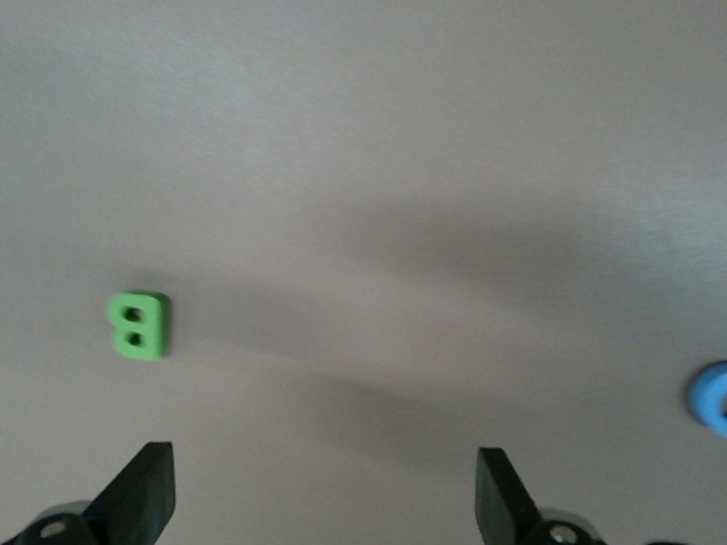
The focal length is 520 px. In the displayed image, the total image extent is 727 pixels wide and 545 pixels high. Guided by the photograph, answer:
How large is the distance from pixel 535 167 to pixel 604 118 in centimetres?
3.3

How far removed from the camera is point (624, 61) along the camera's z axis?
0.677ft

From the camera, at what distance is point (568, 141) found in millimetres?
214

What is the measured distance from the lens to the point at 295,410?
0.807ft

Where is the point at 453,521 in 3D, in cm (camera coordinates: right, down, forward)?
(4.4, 12.3, 25.1)

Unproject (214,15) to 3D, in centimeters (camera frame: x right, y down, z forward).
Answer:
(-6.3, -10.8, 21.5)

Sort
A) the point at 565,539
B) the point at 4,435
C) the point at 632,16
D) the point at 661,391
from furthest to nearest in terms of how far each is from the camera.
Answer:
the point at 4,435
the point at 661,391
the point at 632,16
the point at 565,539

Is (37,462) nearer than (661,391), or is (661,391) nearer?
(661,391)

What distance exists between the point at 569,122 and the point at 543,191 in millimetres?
30

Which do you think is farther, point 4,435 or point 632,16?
point 4,435

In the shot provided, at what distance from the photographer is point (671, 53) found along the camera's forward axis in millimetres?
204

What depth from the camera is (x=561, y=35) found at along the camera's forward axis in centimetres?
20.6

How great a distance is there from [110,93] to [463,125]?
0.15 metres

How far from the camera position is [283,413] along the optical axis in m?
0.25

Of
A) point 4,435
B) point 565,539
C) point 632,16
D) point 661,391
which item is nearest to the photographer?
point 565,539

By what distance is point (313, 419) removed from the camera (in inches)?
9.69

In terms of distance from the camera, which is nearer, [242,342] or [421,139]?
[421,139]

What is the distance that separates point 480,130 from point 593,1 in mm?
64

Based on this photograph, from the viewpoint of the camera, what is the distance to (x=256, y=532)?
26.0cm

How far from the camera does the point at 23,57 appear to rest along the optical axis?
8.81 inches

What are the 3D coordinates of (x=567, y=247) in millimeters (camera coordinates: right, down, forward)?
(88, -11, 222)

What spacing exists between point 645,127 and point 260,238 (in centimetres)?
16.9

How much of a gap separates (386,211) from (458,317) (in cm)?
5.7
